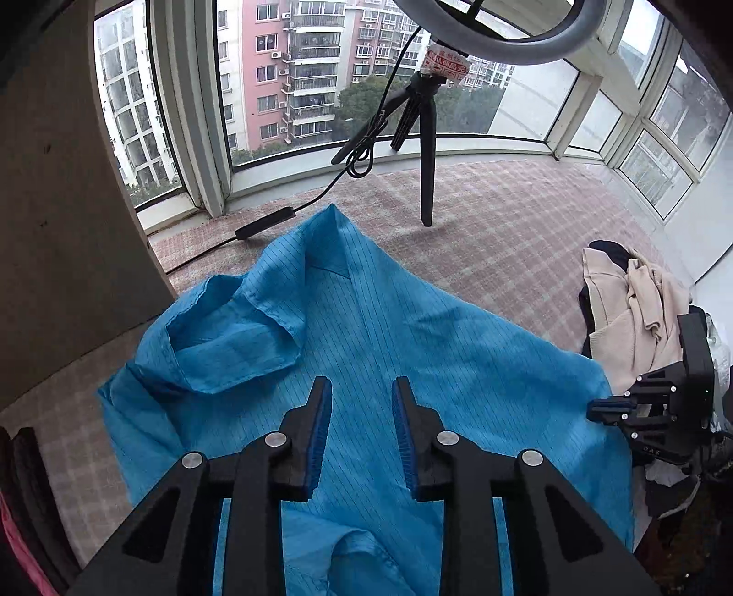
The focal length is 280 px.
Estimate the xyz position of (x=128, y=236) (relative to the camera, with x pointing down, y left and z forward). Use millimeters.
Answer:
(-69, 222, 194)

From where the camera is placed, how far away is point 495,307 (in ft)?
1.105

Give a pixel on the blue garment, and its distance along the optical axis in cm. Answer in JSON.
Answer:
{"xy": [412, 349], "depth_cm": 28.1}

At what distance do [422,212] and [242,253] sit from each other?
0.255m

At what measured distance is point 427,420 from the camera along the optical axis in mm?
85

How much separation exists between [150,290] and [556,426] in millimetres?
475

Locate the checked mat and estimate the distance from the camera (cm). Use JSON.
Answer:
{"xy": [504, 220], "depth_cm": 42.6}

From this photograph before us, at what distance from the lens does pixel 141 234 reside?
20.2 cm

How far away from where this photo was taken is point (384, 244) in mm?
362

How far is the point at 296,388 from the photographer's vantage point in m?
0.249

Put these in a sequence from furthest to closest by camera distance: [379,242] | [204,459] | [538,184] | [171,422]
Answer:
[538,184] → [379,242] → [171,422] → [204,459]

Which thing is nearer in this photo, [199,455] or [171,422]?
[199,455]

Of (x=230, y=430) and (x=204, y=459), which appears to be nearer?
(x=204, y=459)

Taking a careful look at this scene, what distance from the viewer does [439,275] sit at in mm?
349

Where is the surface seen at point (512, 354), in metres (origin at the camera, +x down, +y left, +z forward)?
(0.049, -0.161, 0.270)

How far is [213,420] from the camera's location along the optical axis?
0.726 ft

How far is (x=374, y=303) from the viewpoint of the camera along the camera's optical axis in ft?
0.940

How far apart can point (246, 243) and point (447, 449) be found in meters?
0.345

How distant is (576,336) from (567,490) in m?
0.393
